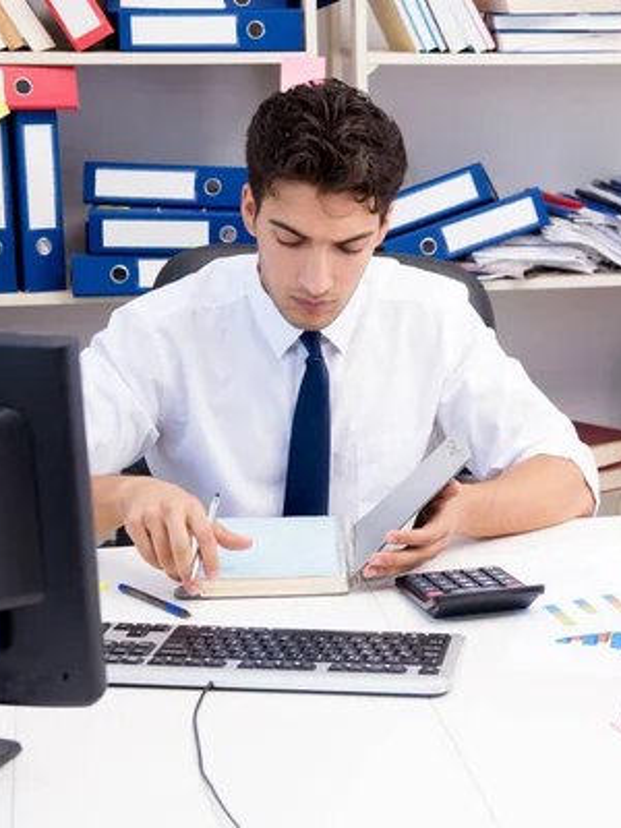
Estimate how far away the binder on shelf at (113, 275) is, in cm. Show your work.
Edges: (70, 261), (168, 261)
True span ~ 17.9 cm
Apparent span = 168 - 70 = 98 px
Focal length ~ 1470 px
Distance from the camera = focal length * true span / apparent span = 1470 * 17.9 / 98 = 268.5 cm
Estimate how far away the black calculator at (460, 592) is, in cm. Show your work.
Edges: (407, 597), (543, 585)
True span ~ 14.2 cm
Apparent span = sqrt((543 - 407)**2 + (597 - 585)**2) = 137 px
Distance from the camera = focal length * true span / apparent span = 1470 * 14.2 / 137 = 152.4 cm
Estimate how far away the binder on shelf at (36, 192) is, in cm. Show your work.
Edges: (34, 112), (44, 291)
True span ~ 32.4 cm
Apparent span = sqrt((44 - 34)**2 + (291 - 112)**2) = 179 px
Distance from the camera = focal length * true span / apparent span = 1470 * 32.4 / 179 = 266.1 cm
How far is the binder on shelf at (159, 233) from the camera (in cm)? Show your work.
Edges: (85, 229), (249, 233)
True span ~ 30.1 cm
Apparent span = sqrt((249 - 85)**2 + (233 - 229)**2) = 164 px
Distance from the camera = focal length * true span / apparent span = 1470 * 30.1 / 164 = 269.8 cm
